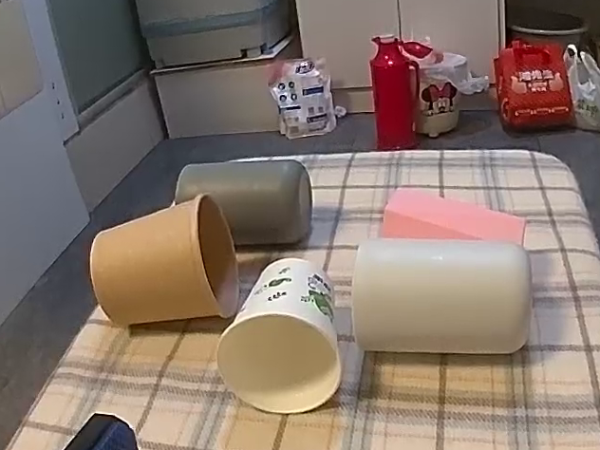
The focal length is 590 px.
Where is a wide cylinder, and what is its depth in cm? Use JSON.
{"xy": [419, 294], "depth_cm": 33.2}
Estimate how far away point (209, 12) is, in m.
1.842
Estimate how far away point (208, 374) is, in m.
0.368
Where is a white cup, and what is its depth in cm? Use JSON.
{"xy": [276, 354], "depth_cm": 32.1}
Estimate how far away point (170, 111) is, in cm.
207.4
